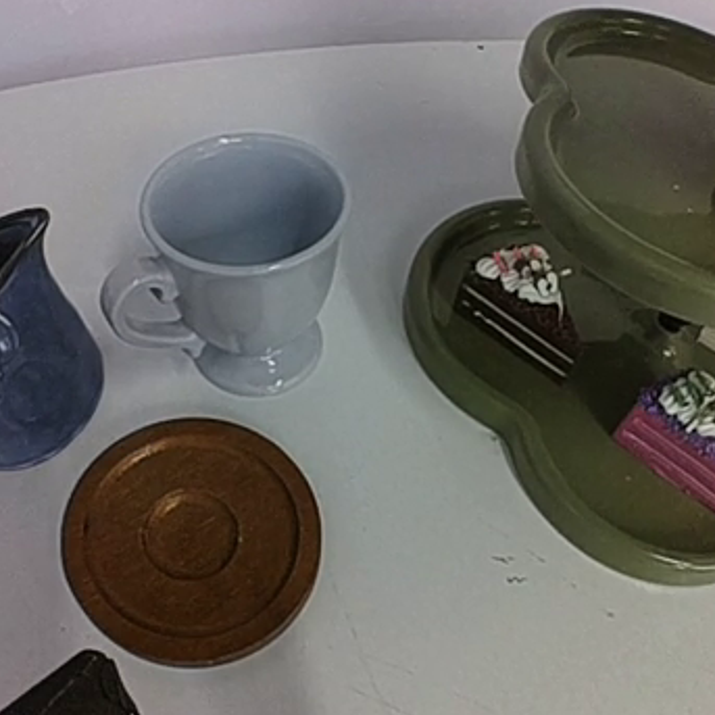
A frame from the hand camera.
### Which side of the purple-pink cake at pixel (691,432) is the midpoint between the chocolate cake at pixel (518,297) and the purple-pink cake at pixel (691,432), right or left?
Left

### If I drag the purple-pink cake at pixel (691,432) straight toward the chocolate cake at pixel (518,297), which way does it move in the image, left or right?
Left

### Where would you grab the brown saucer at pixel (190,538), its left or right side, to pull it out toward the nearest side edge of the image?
Left

